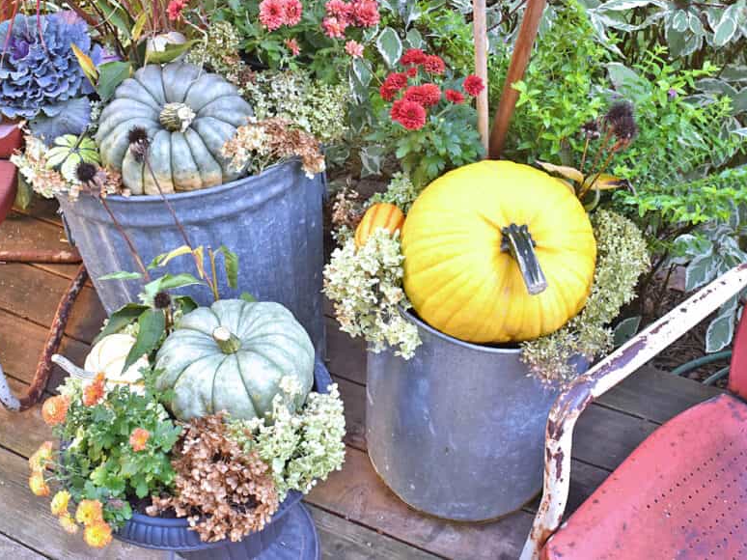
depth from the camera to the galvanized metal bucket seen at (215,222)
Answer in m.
Approx. 1.72 m
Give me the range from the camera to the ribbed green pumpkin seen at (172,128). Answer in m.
Approx. 1.67 m
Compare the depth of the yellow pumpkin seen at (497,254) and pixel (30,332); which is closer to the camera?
The yellow pumpkin seen at (497,254)
